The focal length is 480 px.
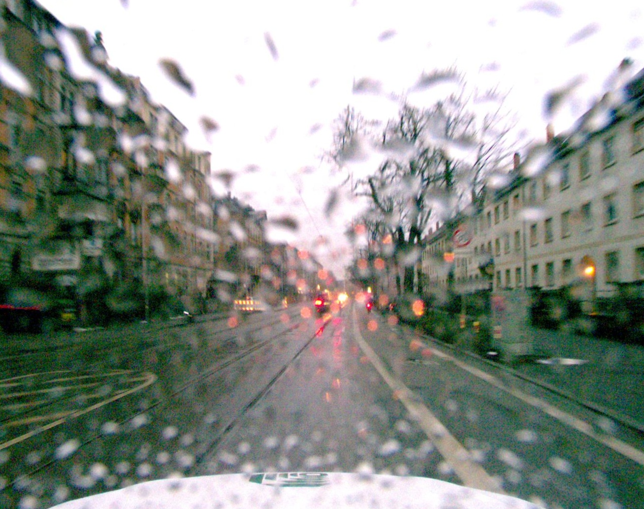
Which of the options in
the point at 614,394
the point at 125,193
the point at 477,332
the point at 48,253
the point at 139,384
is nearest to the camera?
the point at 614,394

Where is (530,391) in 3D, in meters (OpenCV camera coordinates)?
(3.20, 2.12, 7.67)

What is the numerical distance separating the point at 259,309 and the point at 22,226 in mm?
27960

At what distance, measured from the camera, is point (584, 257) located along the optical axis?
2975 cm

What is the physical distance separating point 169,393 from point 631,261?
24756mm

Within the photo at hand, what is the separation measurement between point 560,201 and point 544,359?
25.4 metres

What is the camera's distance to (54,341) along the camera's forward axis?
1689cm

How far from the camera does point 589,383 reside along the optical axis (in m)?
8.10

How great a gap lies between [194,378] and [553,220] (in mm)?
31897

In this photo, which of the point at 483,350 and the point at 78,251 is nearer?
the point at 483,350

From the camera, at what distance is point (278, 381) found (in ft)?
27.4

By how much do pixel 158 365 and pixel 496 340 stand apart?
26.7 feet

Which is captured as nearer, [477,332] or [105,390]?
[105,390]

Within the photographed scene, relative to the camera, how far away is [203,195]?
59.7 meters

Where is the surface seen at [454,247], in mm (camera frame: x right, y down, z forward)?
(4070, -180, 15623)

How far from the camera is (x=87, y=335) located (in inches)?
742

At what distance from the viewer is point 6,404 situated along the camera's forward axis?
641 cm

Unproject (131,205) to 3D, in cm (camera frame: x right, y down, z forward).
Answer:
(-1644, -404, 4017)

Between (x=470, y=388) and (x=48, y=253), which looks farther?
(x=48, y=253)

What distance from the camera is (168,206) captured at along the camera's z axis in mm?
49061

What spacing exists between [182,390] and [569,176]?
31.5 meters

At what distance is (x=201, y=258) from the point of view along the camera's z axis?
58.8 meters

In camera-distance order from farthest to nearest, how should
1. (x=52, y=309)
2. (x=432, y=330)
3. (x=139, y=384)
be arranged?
(x=52, y=309)
(x=432, y=330)
(x=139, y=384)
